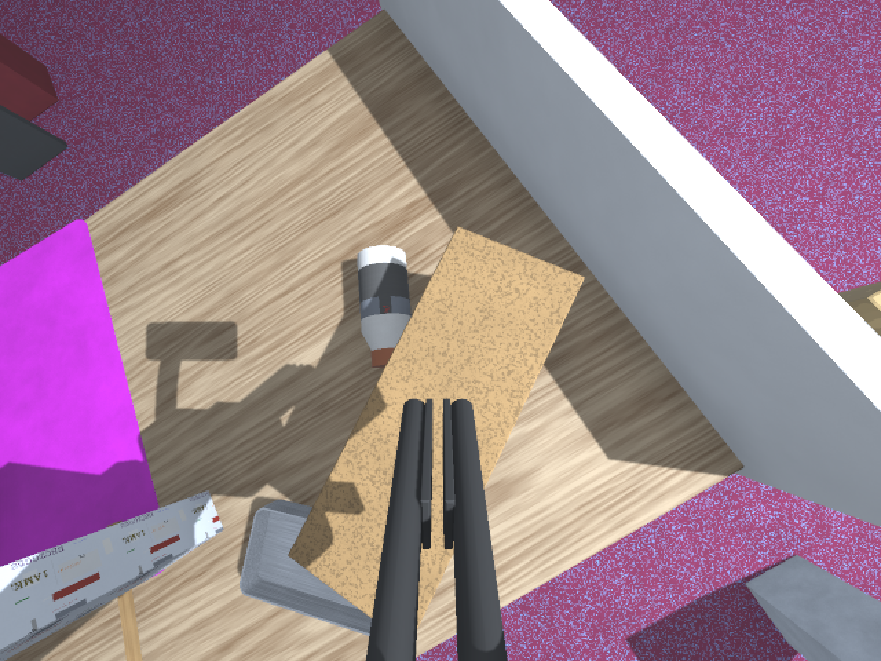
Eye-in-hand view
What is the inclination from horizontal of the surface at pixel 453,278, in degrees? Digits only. 0
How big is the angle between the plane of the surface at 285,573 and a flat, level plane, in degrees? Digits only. 0
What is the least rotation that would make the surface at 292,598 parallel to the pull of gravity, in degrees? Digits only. 0
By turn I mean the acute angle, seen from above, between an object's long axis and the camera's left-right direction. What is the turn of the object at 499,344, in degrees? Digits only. 63
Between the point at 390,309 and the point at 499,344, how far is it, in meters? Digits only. 0.11
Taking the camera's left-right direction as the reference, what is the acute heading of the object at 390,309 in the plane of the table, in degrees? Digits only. 84
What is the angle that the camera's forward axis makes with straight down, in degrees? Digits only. 13
